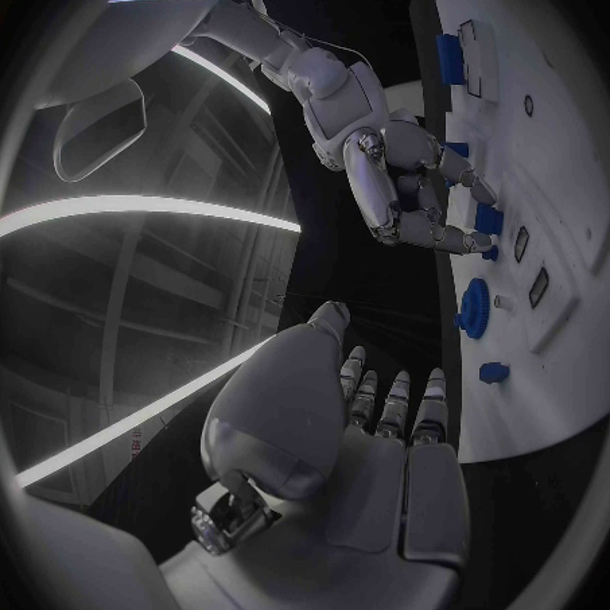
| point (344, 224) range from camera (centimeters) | 140 |
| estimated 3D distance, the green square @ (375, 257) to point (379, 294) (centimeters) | No green square in view. |
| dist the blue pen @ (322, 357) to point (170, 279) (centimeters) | Blue pen not found. |
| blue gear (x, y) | (474, 309) |
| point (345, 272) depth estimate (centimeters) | 127 |
